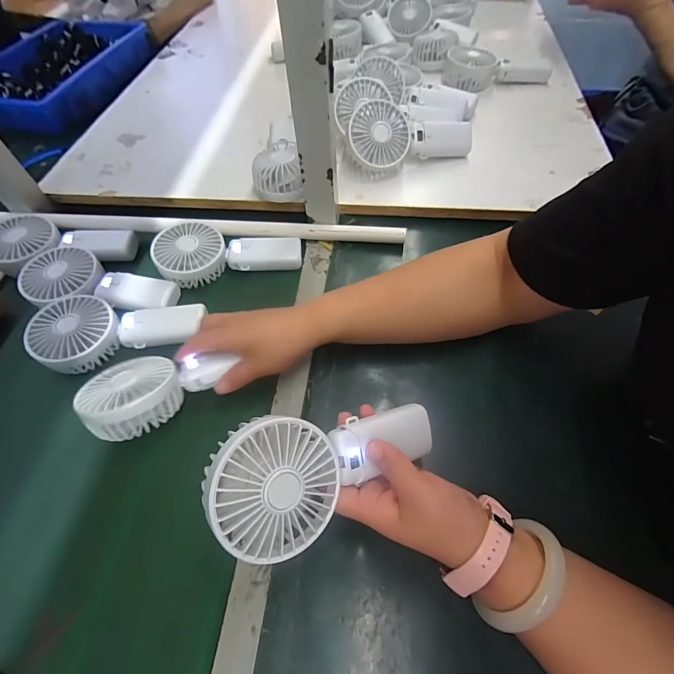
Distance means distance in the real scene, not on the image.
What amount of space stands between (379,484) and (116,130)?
2.276 ft

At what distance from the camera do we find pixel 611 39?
4.984ft

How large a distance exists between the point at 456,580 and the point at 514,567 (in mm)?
40

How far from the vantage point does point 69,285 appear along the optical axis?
1.445 feet

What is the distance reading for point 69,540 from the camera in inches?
12.91

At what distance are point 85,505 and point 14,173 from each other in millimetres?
455

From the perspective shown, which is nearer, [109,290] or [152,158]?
[109,290]

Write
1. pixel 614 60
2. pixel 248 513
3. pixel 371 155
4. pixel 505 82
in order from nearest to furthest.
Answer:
pixel 248 513 < pixel 371 155 < pixel 505 82 < pixel 614 60

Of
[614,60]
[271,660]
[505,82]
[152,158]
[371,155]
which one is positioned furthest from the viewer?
[614,60]

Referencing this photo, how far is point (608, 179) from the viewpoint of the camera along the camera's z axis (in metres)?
0.295

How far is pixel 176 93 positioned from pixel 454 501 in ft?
2.669

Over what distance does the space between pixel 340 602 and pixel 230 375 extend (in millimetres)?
212

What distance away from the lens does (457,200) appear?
0.494m

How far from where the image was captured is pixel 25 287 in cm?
43.2

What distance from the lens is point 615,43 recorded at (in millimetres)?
1541

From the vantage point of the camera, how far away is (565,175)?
510mm

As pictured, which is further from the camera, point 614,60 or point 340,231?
point 614,60

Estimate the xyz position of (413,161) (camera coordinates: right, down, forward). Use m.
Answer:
(0.111, -0.254, 0.536)

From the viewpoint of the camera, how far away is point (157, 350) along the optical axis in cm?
41.7

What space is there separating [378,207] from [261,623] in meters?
0.468

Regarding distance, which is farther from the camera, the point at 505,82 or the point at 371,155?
the point at 505,82

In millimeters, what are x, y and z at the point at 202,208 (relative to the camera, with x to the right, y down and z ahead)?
(-196, -186, 538)

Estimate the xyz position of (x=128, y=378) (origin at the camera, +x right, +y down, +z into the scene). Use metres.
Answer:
(-0.195, 0.039, 0.347)
